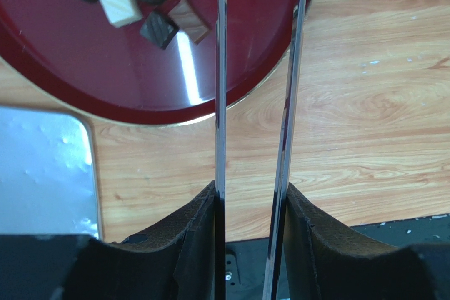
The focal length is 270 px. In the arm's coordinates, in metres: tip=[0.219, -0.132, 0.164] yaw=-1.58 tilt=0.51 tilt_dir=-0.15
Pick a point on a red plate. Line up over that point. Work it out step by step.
Red plate: at (137, 83)
Where the gripper would land: (241, 117)
Offset right in the picture ≈ -0.105 m
Offset up in the picture ≈ 0.036 m
Picture right, in the arm's axes = (cos(yaw), sin(yaw)) = (cos(-1.58), sin(-1.58)) = (-0.009, -1.000)
Picture up, in the arm's axes = (-sin(yaw), cos(yaw)) = (1.000, -0.009)
Move = offset right × picture right + offset up × picture up = -0.105 × (-0.009, -1.000) + 0.036 × (1.000, -0.009) = (0.037, 0.105) m
Target = tip + move = (0.219, -0.132) + (0.037, 0.105) = (0.256, -0.027) m
Length of the move = √(0.037² + 0.105²) = 0.111 m
Lined up already (within 0.02 m)? 0.111 ≥ 0.02, so no
